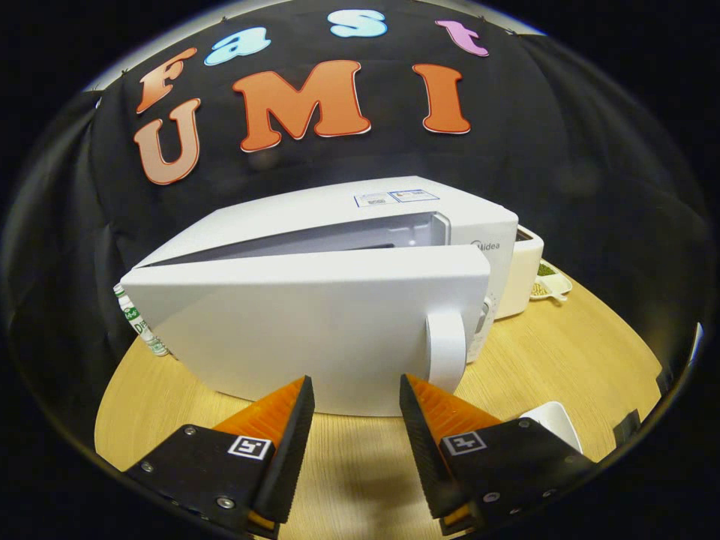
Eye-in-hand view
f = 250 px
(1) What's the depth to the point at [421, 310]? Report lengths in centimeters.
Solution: Depth: 13.9 centimeters.
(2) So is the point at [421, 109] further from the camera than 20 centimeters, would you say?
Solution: Yes
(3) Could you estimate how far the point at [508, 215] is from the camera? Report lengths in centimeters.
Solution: Maybe 18.9 centimeters.
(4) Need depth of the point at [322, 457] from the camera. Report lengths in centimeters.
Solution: Roughly 20.4 centimeters.
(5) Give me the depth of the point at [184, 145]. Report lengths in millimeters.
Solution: Around 491 millimeters.
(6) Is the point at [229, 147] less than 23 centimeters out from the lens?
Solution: No
